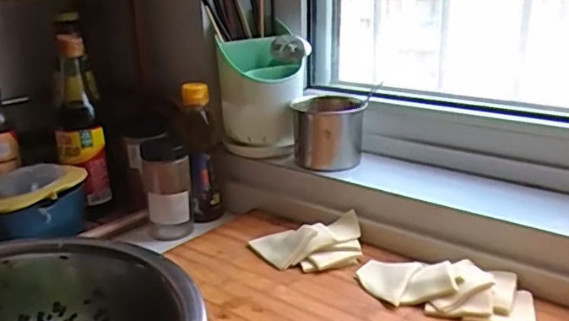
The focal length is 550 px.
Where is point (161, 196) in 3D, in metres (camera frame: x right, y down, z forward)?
(-0.150, 0.044, 0.669)

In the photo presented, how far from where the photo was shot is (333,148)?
69.0 centimetres

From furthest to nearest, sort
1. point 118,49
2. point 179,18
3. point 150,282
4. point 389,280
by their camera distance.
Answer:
point 179,18 → point 118,49 → point 389,280 → point 150,282

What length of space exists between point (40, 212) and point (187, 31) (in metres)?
0.374

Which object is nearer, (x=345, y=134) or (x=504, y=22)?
(x=345, y=134)

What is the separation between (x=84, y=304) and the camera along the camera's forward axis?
17.34 inches

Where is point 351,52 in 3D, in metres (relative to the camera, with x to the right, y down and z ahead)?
(0.111, -0.179, 0.909)

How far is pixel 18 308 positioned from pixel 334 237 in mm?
310

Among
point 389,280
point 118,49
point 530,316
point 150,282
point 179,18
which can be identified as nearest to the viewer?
point 150,282

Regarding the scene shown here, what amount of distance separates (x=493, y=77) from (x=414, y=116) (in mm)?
216

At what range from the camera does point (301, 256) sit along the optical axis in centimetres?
57.8

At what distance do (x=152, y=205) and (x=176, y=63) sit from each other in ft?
0.888

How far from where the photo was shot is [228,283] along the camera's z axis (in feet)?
1.808

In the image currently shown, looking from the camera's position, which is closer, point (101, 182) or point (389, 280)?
point (389, 280)

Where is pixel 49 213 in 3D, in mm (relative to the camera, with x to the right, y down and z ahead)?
(-272, 61, 634)

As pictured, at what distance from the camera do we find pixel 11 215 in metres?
0.627

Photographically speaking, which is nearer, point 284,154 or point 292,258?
point 292,258

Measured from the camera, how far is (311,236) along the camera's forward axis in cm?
59.0

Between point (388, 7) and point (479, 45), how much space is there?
0.177 m

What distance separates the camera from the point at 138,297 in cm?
41.9

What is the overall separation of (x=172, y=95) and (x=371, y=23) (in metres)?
0.346

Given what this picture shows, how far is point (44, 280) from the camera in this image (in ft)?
1.435

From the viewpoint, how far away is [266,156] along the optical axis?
740 millimetres
